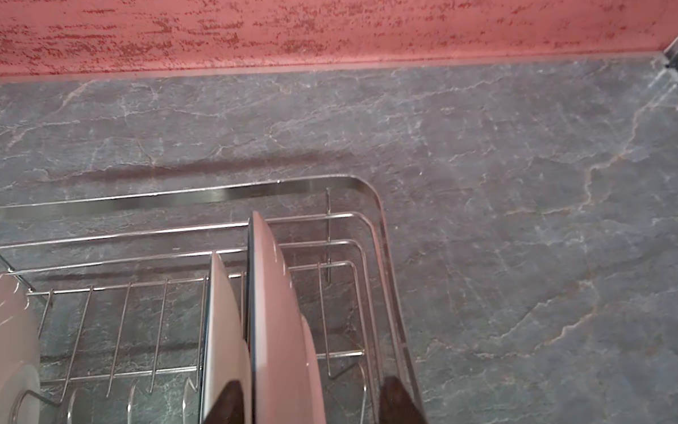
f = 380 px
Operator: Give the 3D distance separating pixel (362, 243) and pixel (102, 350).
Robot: I get 22.5 centimetres.
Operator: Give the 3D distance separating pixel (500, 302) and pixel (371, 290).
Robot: I get 10.2 centimetres.
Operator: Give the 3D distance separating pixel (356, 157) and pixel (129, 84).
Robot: I get 28.4 centimetres.
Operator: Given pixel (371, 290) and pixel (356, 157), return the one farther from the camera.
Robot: The more distant is pixel (356, 157).
